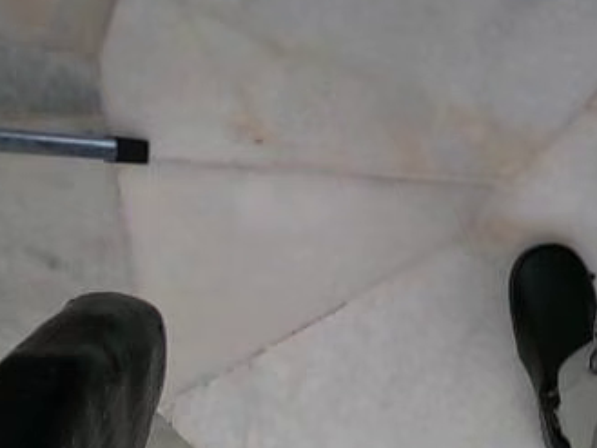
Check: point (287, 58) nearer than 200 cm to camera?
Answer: Yes
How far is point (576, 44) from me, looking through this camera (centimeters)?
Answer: 60.1 cm
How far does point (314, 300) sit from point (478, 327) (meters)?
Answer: 0.147 m
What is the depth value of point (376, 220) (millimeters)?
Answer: 645 mm
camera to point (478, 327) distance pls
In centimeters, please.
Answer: 62.9 cm
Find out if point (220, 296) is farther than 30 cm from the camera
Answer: Yes
